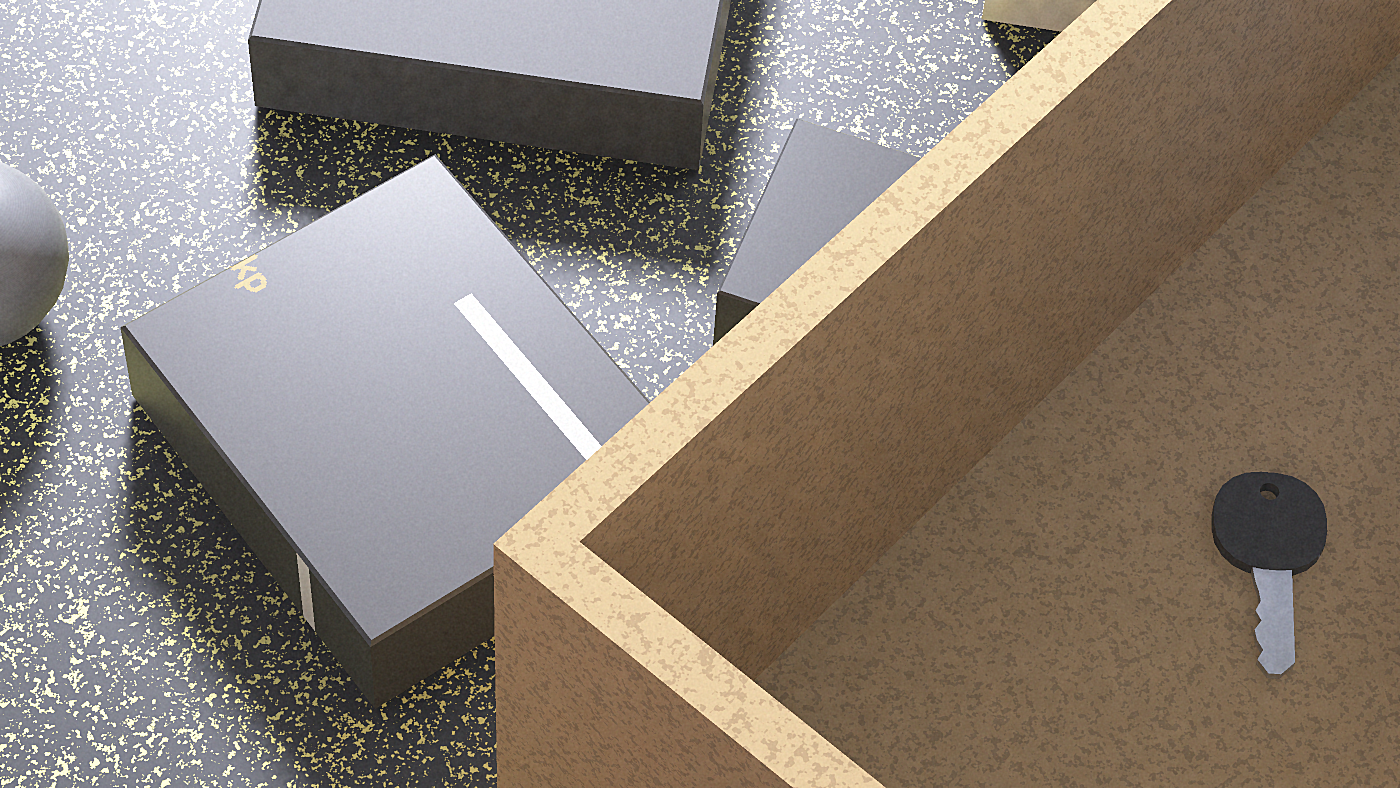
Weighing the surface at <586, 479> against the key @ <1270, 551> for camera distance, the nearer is the surface at <586, 479>.
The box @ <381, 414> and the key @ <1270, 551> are seven inches apart.
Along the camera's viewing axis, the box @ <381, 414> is twenty-seven inches out.
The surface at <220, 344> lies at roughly twenty-seven inches from the camera.
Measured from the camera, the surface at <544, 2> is twenty-nine inches away.
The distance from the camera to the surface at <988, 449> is twenty-eight inches.
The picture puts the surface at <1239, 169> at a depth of twenty-nine inches.
